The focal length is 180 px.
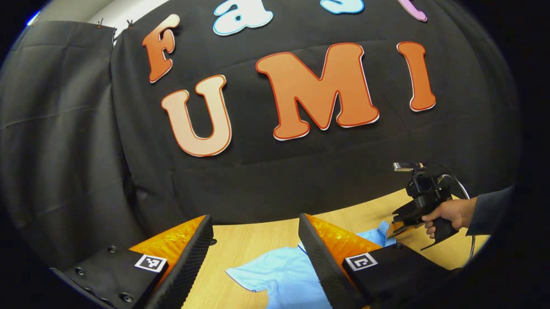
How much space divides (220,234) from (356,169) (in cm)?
61.7

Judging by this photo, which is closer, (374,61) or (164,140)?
(374,61)

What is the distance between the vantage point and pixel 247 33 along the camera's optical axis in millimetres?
484

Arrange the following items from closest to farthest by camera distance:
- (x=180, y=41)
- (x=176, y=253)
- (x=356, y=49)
(x=176, y=253) < (x=356, y=49) < (x=180, y=41)

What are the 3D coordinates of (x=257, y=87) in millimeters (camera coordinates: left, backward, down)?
(54, -546, -250)

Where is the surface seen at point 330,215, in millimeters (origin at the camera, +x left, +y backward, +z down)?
(-231, -668, 284)

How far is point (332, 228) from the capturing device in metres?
0.122

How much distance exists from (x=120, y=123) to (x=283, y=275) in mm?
1022

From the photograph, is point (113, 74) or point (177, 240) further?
point (113, 74)

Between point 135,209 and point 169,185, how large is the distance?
25.6cm

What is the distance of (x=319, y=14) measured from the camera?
42.0 cm

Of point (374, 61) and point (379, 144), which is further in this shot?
point (379, 144)

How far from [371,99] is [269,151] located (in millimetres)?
405

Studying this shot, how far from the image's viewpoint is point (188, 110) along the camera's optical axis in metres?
0.616

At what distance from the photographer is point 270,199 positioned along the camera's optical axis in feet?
2.257

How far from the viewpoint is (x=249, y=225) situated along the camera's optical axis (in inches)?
28.48

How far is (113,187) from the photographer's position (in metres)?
0.582

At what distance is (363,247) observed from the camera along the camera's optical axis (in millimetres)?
90

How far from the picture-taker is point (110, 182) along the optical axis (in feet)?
1.888

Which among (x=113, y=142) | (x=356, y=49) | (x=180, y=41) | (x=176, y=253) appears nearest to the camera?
(x=176, y=253)

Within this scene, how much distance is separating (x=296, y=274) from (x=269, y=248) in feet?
0.586

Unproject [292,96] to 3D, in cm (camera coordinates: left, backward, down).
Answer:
(-5.7, -53.9, -20.7)

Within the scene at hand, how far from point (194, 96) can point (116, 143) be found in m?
0.526
